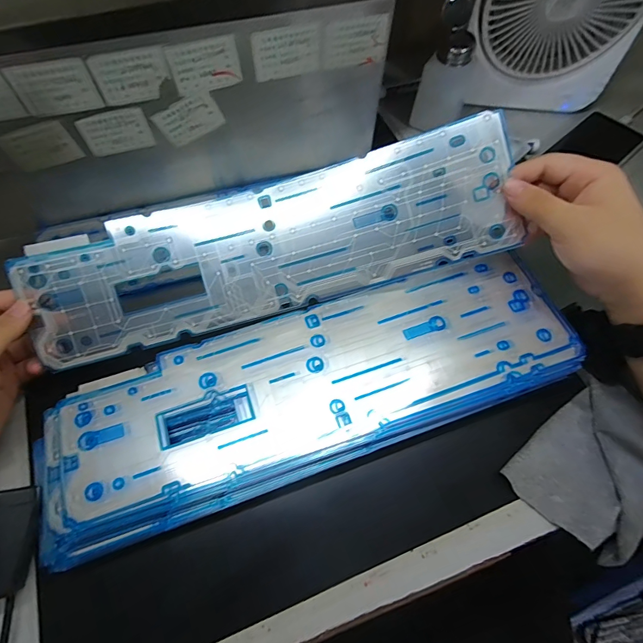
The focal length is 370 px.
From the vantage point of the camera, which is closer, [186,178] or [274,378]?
[274,378]

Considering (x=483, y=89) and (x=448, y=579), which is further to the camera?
(x=483, y=89)

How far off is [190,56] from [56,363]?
0.281 m

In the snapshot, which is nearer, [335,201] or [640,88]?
[335,201]

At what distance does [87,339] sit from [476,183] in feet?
1.148

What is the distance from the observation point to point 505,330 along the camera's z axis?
326mm

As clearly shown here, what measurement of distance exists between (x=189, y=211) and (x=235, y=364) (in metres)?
0.142

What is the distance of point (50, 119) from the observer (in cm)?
33.0

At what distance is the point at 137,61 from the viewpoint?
31.1cm

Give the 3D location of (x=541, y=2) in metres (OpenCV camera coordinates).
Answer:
(0.246, -0.356, 0.436)

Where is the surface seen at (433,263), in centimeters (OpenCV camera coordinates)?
(9.6, -4.9, 32.6)

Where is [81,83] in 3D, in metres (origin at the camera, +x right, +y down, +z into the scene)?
(-0.200, -0.197, 0.312)

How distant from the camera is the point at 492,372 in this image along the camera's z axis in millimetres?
310

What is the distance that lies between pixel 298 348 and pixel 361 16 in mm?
295

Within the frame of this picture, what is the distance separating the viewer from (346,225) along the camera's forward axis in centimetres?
33.1

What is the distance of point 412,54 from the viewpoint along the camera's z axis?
65.1cm

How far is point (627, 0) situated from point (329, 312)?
1.576 feet

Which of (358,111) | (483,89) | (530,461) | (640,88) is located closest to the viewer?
(530,461)

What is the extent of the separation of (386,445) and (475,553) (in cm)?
10.4

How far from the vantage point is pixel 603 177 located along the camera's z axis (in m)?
0.282

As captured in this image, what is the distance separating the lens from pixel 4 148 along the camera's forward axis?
1.101 ft

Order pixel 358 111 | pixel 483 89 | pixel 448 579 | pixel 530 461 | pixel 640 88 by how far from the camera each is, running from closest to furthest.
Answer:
pixel 448 579
pixel 530 461
pixel 358 111
pixel 483 89
pixel 640 88

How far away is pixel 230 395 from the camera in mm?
298
